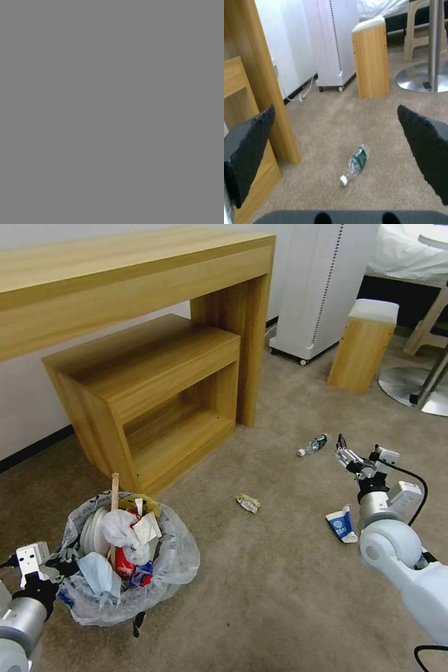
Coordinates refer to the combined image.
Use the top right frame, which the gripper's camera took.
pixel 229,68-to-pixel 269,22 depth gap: 850 mm.
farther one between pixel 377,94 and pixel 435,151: Pixel 377,94.
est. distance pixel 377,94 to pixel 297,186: 772 mm.
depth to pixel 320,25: 1246 mm.
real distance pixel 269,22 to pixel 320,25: 530 mm.
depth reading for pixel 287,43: 1569 mm.
